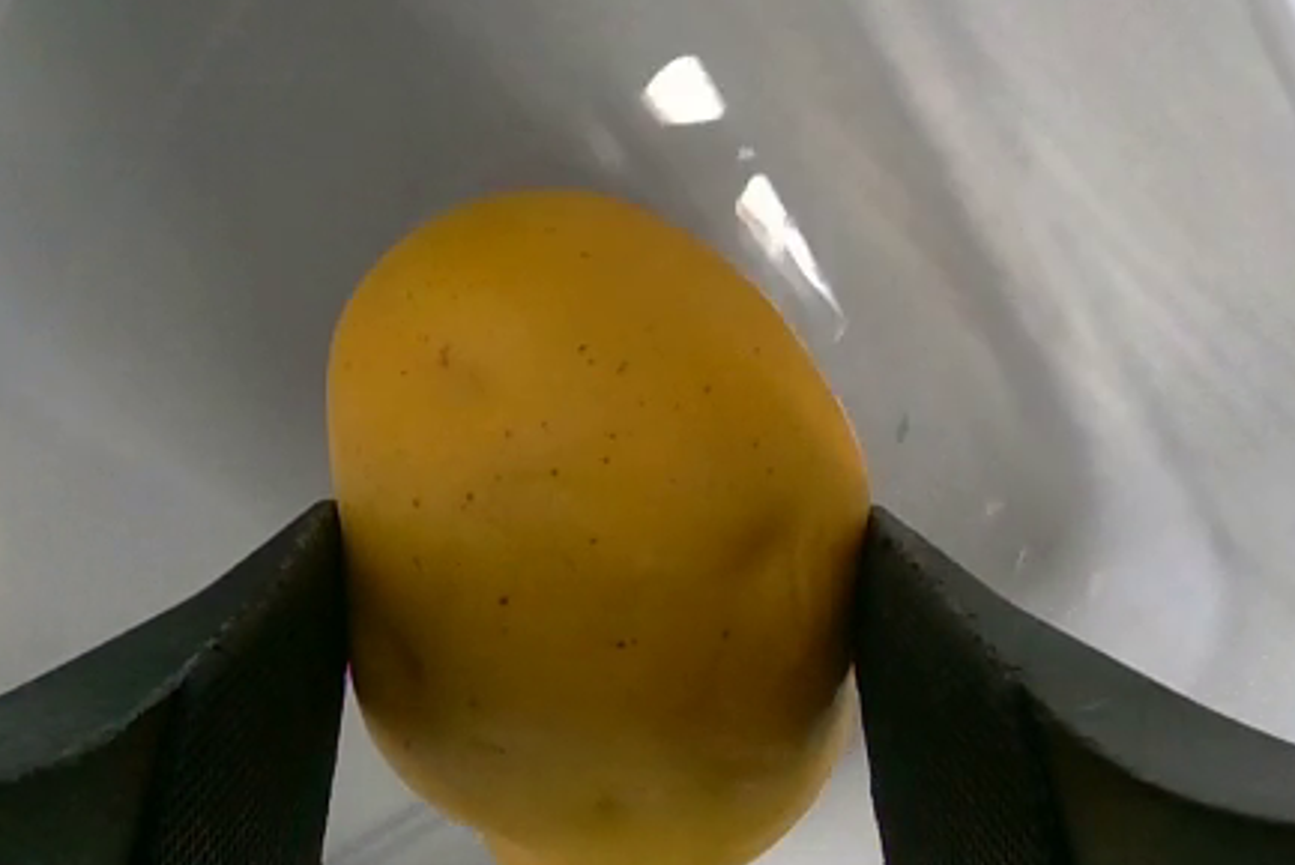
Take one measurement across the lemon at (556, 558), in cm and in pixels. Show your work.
Real size ≈ 6.1 cm
Endpoints: (348, 579), (866, 528)
Size in the image = sqrt((866 - 348)^2 + (579 - 528)^2) = 521 px
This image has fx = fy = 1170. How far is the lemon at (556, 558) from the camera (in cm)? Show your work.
Depth = focal length * real size / size in the image = 1170 * 6.1 / 521 = 13.7 cm
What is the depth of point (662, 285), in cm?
13.2
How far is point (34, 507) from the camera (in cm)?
17.9
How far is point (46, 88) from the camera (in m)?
0.159
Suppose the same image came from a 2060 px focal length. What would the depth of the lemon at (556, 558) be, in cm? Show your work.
Depth = focal length * real size / size in the image = 2060 * 6.1 / 521 = 24.1 cm
